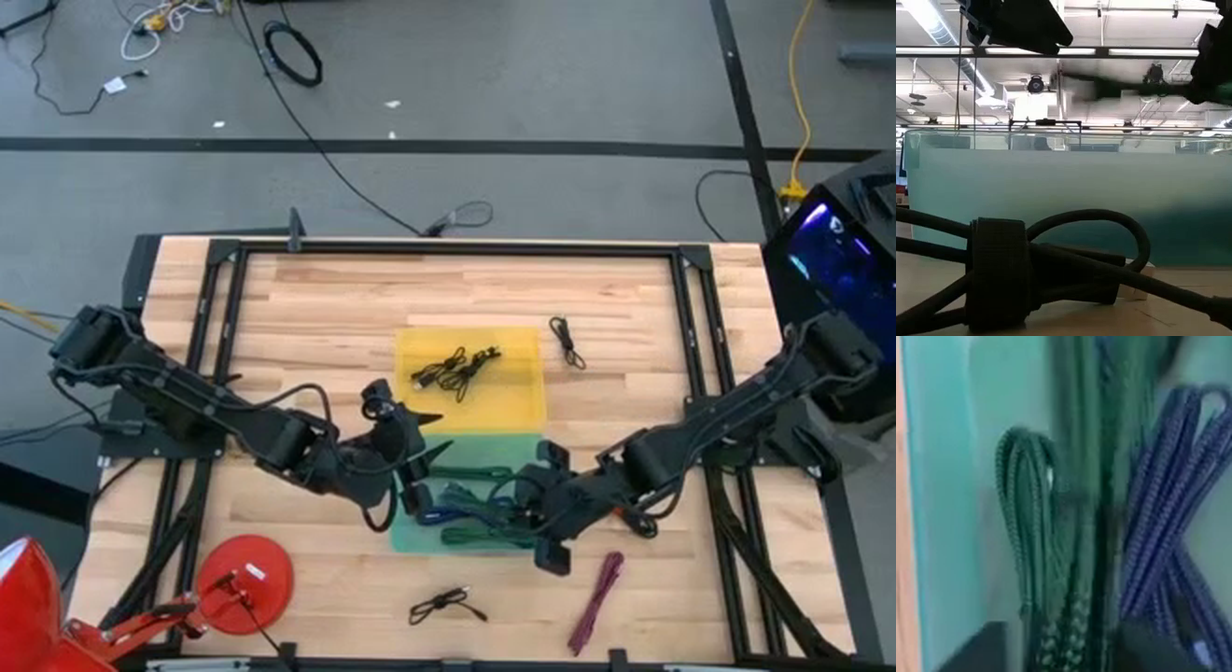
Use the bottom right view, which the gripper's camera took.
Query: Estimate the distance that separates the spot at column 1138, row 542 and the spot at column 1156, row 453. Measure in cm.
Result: 3.3 cm.
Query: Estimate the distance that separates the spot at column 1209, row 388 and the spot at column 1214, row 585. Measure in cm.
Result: 7.3 cm.
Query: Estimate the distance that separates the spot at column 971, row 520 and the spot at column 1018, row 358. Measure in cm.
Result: 7.9 cm.
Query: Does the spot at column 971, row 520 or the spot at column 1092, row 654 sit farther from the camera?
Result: The spot at column 971, row 520.
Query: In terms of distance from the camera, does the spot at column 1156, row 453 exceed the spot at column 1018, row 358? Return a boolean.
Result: False
